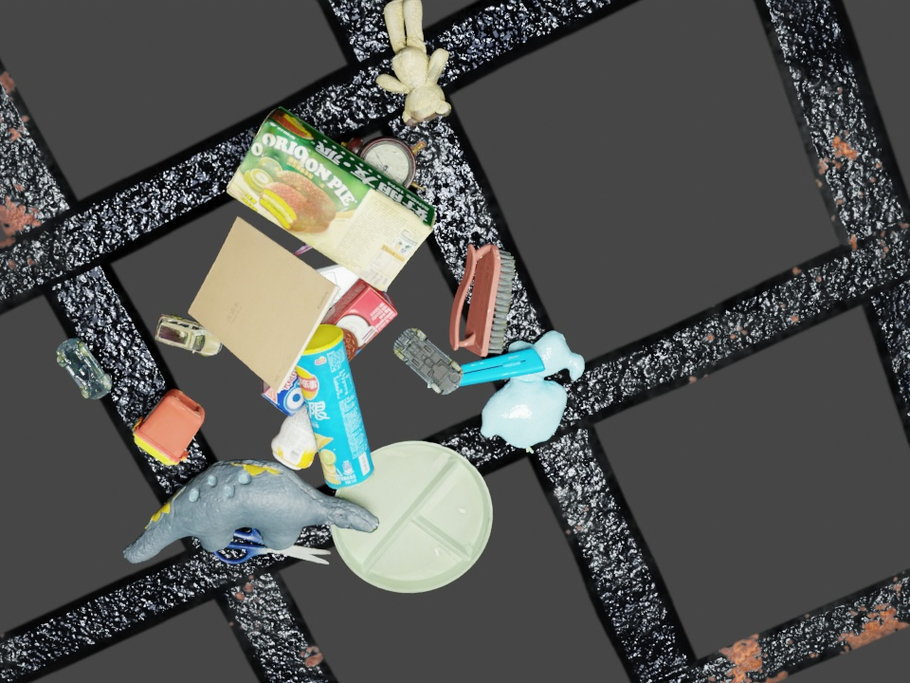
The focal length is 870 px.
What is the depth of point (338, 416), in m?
1.085
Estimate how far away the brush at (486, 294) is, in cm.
115.4
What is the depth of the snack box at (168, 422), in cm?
117.2
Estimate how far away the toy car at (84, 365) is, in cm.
118.0
